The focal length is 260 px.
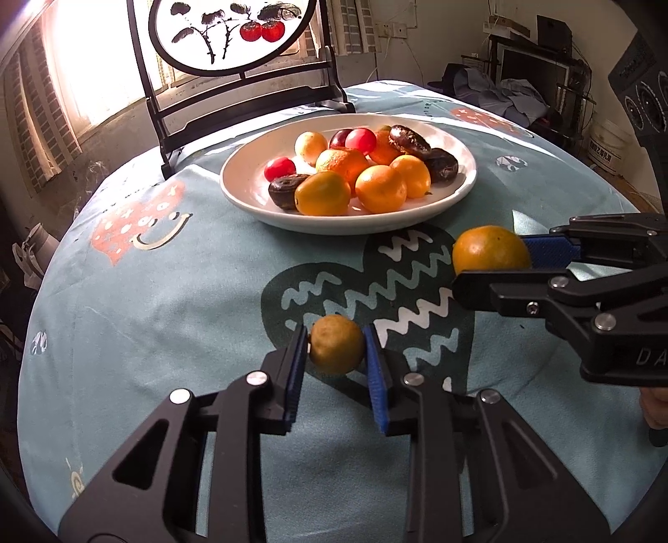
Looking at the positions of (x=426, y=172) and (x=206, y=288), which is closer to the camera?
(x=206, y=288)

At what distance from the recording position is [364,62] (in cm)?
87.7

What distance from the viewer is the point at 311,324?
15.0 centimetres

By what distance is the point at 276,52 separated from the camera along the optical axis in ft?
1.071

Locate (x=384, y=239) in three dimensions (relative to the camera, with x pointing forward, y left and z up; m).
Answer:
(0.188, -0.037, 0.019)

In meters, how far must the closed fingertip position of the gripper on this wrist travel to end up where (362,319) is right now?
0.025

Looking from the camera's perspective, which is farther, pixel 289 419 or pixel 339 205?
pixel 339 205

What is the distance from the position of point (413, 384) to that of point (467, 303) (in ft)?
0.157

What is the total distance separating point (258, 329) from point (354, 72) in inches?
46.16

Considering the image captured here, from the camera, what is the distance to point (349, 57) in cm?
84.7

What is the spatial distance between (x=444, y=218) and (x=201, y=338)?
0.204 m

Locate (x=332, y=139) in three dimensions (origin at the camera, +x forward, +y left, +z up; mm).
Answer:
(246, 2, 131)

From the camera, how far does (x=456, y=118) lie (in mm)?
353

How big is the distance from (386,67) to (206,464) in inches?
53.82

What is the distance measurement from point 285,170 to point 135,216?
21.1 cm

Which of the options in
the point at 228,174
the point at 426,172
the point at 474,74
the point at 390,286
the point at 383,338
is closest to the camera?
the point at 383,338

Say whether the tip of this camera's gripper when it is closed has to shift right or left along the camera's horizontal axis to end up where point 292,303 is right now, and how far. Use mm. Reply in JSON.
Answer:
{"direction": "left", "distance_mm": 26}

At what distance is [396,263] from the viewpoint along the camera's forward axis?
0.566 feet

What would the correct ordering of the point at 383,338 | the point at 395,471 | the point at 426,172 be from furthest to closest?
the point at 426,172
the point at 383,338
the point at 395,471

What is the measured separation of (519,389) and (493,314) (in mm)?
52

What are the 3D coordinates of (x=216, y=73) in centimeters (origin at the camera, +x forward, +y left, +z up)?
(32.2, 20.9, 33.8)

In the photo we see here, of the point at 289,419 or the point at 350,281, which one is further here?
the point at 350,281

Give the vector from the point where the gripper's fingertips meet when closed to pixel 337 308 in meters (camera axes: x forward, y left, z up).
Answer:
(0.024, -0.002, 0.008)

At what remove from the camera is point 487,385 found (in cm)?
11.0

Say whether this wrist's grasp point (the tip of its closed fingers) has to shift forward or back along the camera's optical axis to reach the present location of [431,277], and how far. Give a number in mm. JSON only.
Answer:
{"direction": "forward", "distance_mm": 32}

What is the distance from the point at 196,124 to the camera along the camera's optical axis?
36.3 centimetres

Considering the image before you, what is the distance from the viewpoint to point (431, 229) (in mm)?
190
